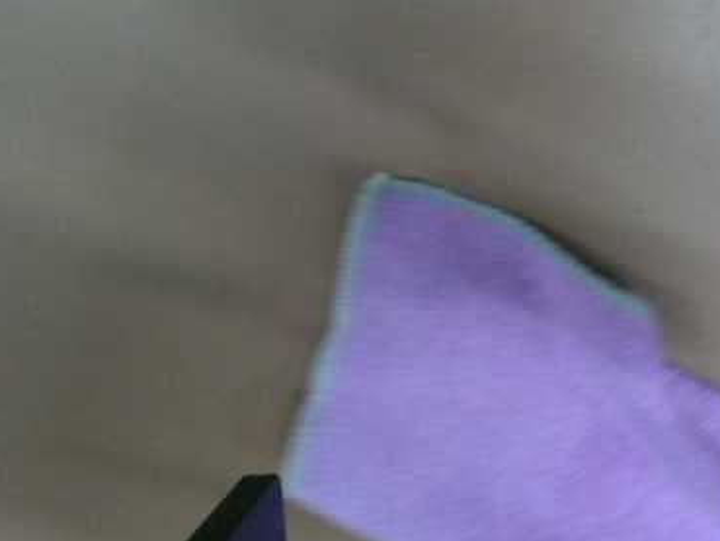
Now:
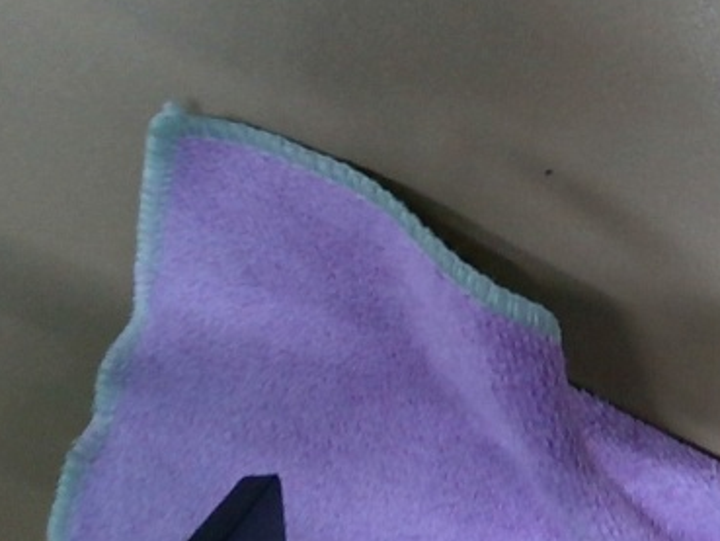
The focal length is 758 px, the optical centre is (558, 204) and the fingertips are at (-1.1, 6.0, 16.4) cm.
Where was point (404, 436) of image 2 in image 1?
[538, 399]
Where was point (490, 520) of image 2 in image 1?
[600, 456]
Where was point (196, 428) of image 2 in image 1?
[386, 400]
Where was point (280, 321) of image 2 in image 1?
[448, 320]
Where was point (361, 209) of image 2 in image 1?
[511, 240]
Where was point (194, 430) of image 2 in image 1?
[385, 401]
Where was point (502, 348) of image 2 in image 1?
[616, 333]
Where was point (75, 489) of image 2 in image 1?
[303, 447]
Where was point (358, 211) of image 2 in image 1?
[508, 242]
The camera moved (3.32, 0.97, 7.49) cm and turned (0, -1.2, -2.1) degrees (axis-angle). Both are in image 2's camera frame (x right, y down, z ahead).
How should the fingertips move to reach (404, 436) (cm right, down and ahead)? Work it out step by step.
In image 1: (538, 399)
Lens distortion: small
Corrected for the turn = (538, 399) rotated by (0, 1.2, 2.1) degrees = (547, 398)
Disparity in x = 547 − 404 = 143 px
Pixels from centre = 547 − 558 = -11 px
Depth = (focal length × move right − pixels from centre × move ahead) ÷ disparity = (758 × 3.32 − (-11) × 7.49) ÷ 143 = (2516.56 − (-82.39)) ÷ 143 = 2598.95 ÷ 143 = 18.2 cm
Right of the camera = (x − centre x) × depth ÷ focal length = (404 − 558) × 18.2 ÷ 758 = -3.7 cm
Down from the camera = (y − centre y) × depth ÷ focal length = (436 − 204) × 18.2 ÷ 758 = 5.6 cm
From the fingertips = (right, down, depth) − fingertips = (-3.7, 5.6, 18.2) − (-1.1, 6.0, 16.4) = (-2.6, -0.4, 1.8) cm
Would closing now pinch that exact spot? no
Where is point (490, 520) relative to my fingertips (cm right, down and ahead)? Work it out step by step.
In image 1: (600, 456)
Lens distortion: small
Corrected for the turn = (600, 456) rotated by (0, 1.2, 2.1) degrees = (607, 458)
Disparity in x = 607 − 490 = 117 px
Pixels from centre = 607 − 558 = 49 px
Depth = (focal length × move right − pixels from centre × move ahead) ÷ disparity = (758 × 3.32 − 49 × 7.49) ÷ 117 = (2516.56 − 367.01) ÷ 117 = 2149.55 ÷ 117 = 18.4 cm
Right of the camera = (x − centre x) × depth ÷ focal length = (490 − 558) × 18.4 ÷ 758 = -1.7 cm
Down from the camera = (y − centre y) × depth ÷ focal length = (520 − 204) × 18.4 ÷ 758 = 7.7 cm
From the fingertips = (right, down, depth) − fingertips = (-1.7, 7.7, 18.4) − (-1.1, 6.0, 16.4) = (-0.6, 1.7, 2.0) cm
Would closing now pinch that exact spot? no
